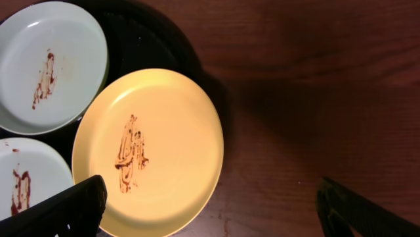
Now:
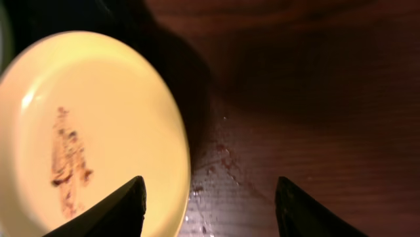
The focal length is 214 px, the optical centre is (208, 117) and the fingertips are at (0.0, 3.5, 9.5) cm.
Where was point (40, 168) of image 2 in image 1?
[109, 156]
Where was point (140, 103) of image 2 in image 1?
[189, 117]
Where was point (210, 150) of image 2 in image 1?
[231, 155]
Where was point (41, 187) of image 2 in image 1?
[107, 170]
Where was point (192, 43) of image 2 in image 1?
[224, 85]
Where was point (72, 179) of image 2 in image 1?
[132, 164]
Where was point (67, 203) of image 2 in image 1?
[124, 181]
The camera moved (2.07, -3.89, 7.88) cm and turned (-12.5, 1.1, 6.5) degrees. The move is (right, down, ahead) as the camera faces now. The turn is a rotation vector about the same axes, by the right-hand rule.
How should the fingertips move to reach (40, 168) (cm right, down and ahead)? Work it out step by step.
Same point in image 1: (109, 156)
Lens distortion: small
Corrected for the turn = (109, 156) rotated by (12.5, -1.1, -6.5) degrees = (109, 120)
Disparity in x = 109 - 40 = 69 px
Pixels from centre = 109 - 208 = -99 px
Depth = (focal length * move right - pixels from centre * move ahead) / disparity = (214 * 2.07 - (-99) * 7.88) / 69 = (442.98 - (-780.12)) / 69 = 1223.1 / 69 = 17.7 cm
Right of the camera: about -14.1 cm
Down from the camera: about 4.3 cm
From the fingertips = (right, down, depth) - fingertips = (-14.1, 4.3, 17.7) - (0.0, 3.5, 9.5) = (-14.1, 0.8, 8.2) cm
Would the fingertips close on that exact spot? no
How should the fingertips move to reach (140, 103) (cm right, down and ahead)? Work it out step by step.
Same point in image 1: (189, 117)
Lens distortion: small
Corrected for the turn = (189, 117) rotated by (12.5, -1.1, -6.5) degrees = (182, 72)
Disparity in x = 182 - 140 = 42 px
Pixels from centre = 182 - 208 = -26 px
Depth = (focal length * move right - pixels from centre * move ahead) / disparity = (214 * 2.07 - (-26) * 7.88) / 42 = (442.98 - (-204.88)) / 42 = 647.86 / 42 = 15.4 cm
Right of the camera = (x - centre x) * depth / focal length = (140 - 208) * 15.4 / 214 = -4.9 cm
Down from the camera = (y - centre y) * depth / focal length = (103 - 117) * 15.4 / 214 = -1.0 cm
From the fingertips = (right, down, depth) - fingertips = (-4.9, -1.0, 15.4) - (0.0, 3.5, 9.5) = (-4.9, -4.5, 5.9) cm
Would the fingertips close on that exact spot? no
